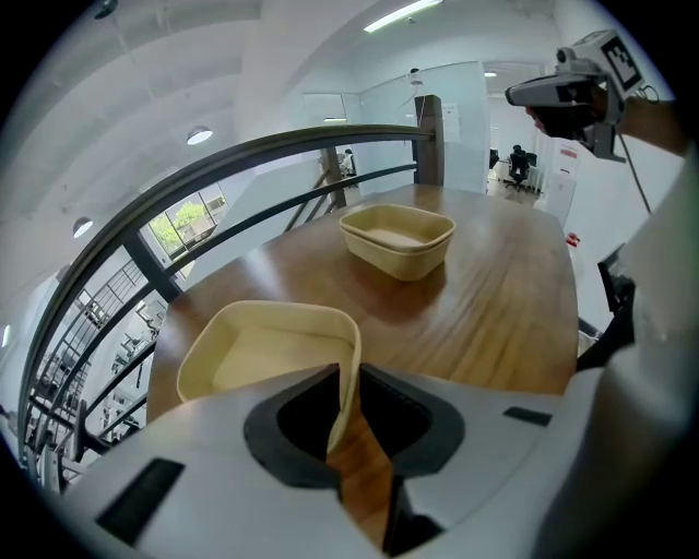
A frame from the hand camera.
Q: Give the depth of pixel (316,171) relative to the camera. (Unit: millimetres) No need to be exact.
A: 2014 mm
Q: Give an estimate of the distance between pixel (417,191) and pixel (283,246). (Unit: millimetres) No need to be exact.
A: 528 mm
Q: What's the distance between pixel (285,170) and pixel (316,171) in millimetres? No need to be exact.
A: 425 mm
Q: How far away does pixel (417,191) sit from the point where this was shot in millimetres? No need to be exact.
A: 556 mm
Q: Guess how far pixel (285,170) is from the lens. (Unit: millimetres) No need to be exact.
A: 1816 mm
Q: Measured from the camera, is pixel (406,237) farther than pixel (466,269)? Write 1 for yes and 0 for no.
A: 1
